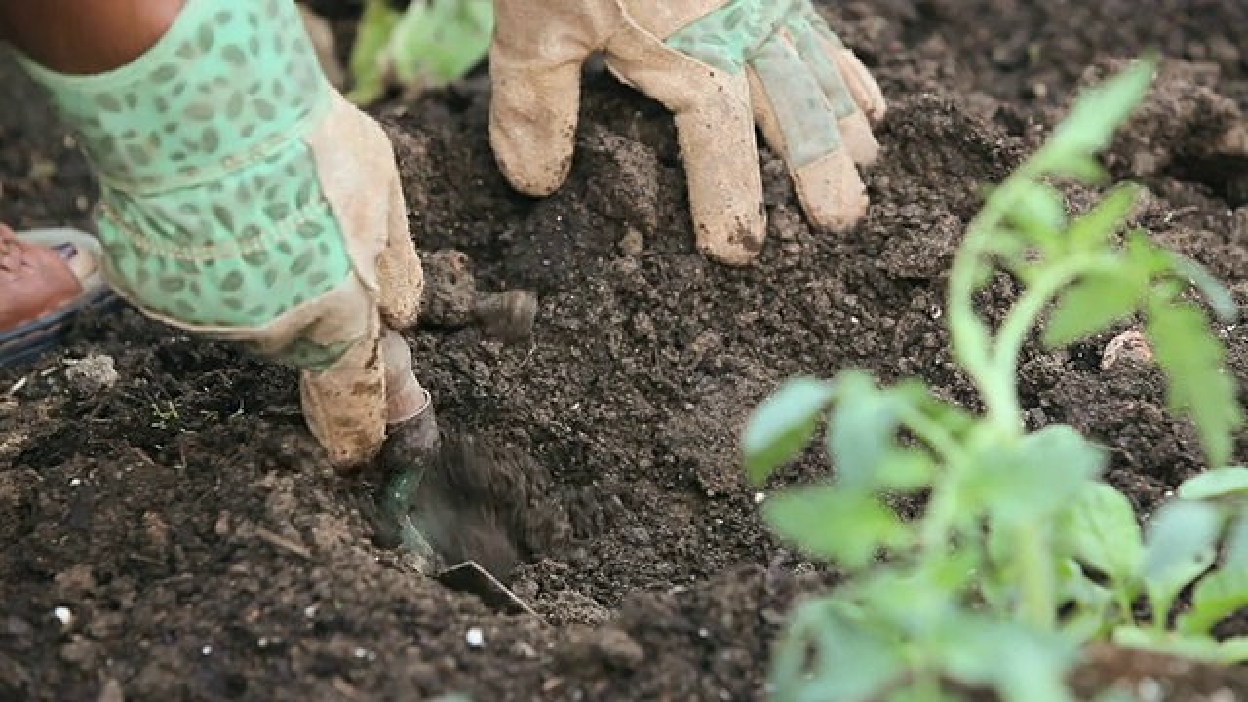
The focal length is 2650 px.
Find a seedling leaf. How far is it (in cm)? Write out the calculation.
Pixel: (1196, 375)
Edges: (1165, 303), (1229, 457)
Apparent size = √((1229 - 1165)² + (457 - 303)²) = 167 px
Actual size ≈ 4.3 cm
Depth = focal length × actual size / apparent size = 2650 × 4.3 / 167 = 68.2 cm
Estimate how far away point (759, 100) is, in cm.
93.6
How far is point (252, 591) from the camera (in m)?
0.768
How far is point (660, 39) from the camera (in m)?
0.916
